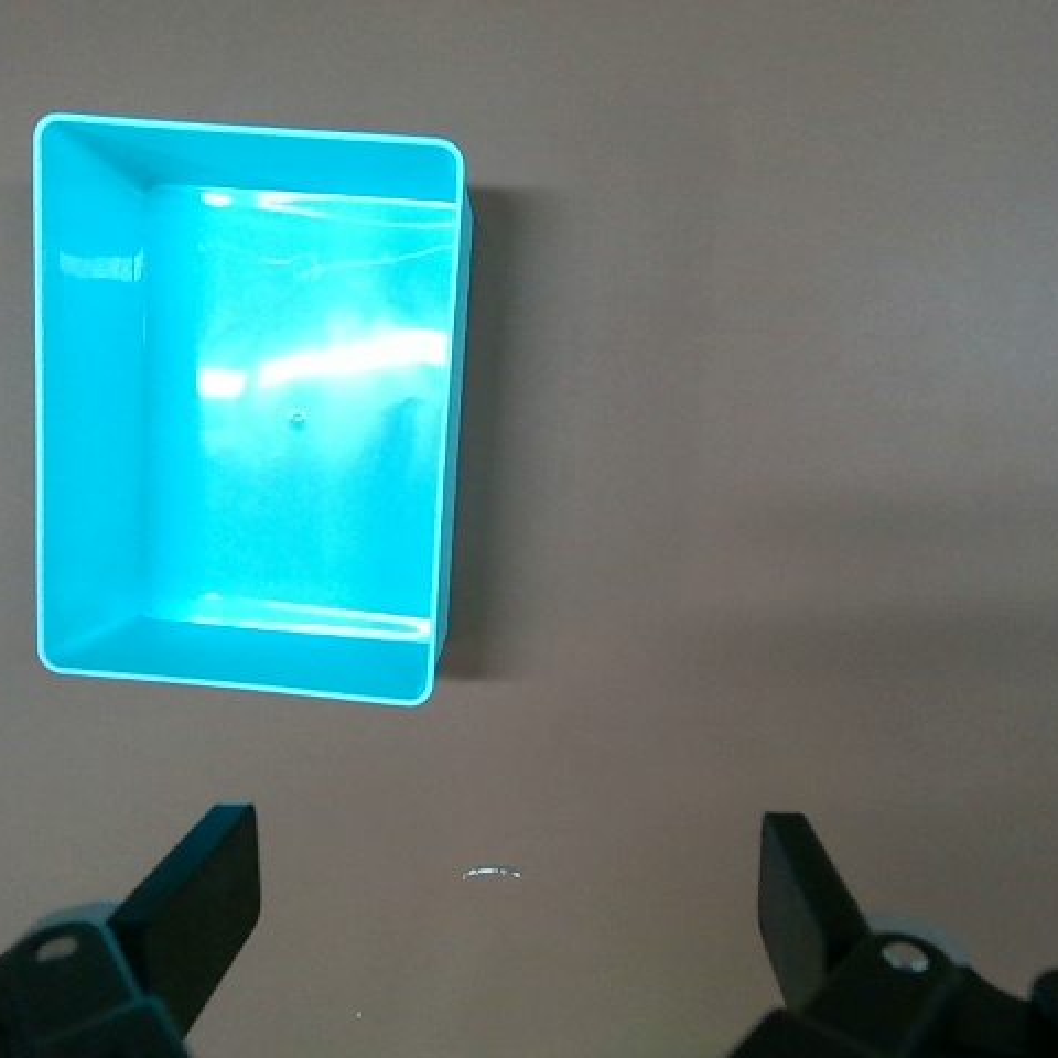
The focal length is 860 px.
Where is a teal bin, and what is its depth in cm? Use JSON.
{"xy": [56, 397], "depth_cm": 50.0}
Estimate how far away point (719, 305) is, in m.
0.566
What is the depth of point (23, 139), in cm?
56.6
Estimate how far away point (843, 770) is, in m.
0.609
